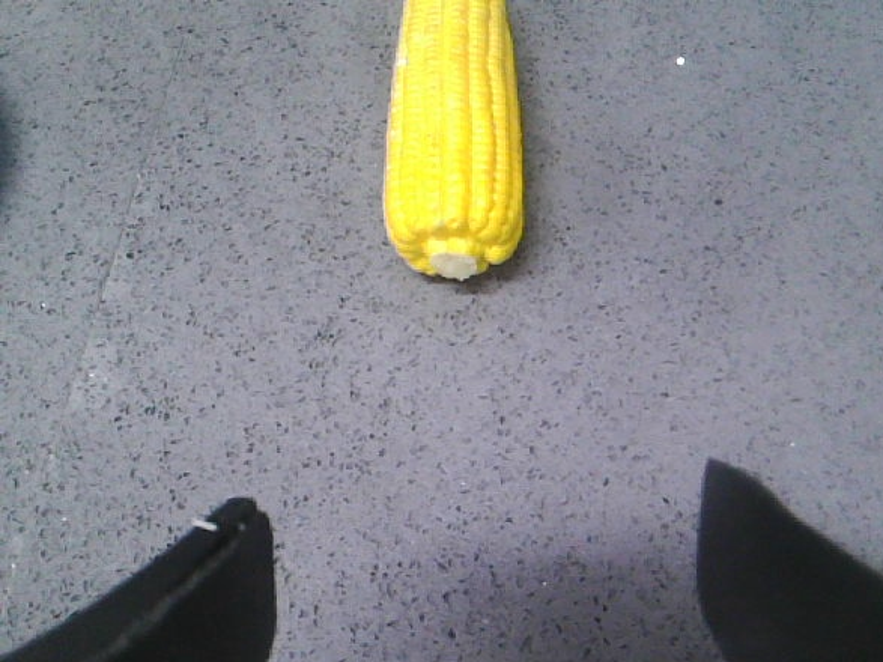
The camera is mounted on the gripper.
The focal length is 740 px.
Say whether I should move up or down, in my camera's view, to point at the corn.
Up
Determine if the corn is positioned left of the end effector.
Yes
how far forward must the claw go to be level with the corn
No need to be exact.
162 mm
